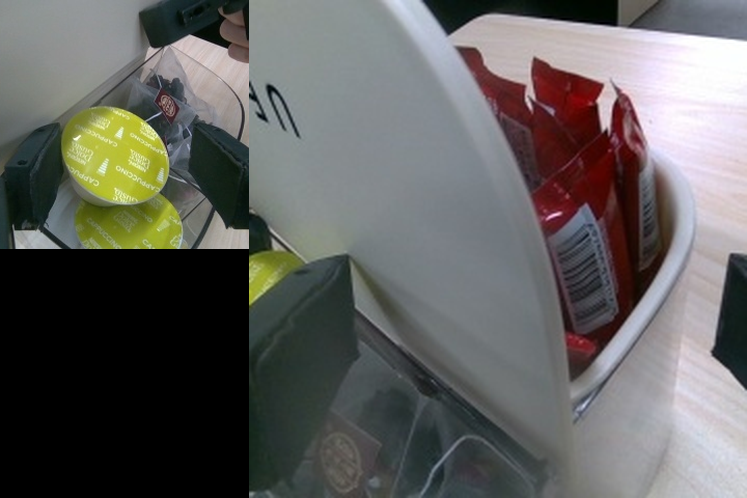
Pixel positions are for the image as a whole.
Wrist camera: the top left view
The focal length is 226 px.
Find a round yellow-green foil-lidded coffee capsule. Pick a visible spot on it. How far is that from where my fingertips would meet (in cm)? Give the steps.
Where the fingertips would meet: pixel (124, 139), depth ≈ 11.4 cm
Round yellow-green foil-lidded coffee capsule: pixel (116, 155), depth ≈ 8.7 cm
Ahead = object depth - fingertip depth = 8.7 - 11.4 = -2.7 cm
Right of the fingertips ≈ -0.5 cm
Down from the fingertips ≈ 0.4 cm
Distance = √(ahead² + right² + down²) = √((-2.7)² + (-0.5)² + 0.4²) = 2.8 cm
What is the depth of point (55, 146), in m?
0.081
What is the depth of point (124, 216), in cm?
10.9
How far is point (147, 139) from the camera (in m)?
0.094
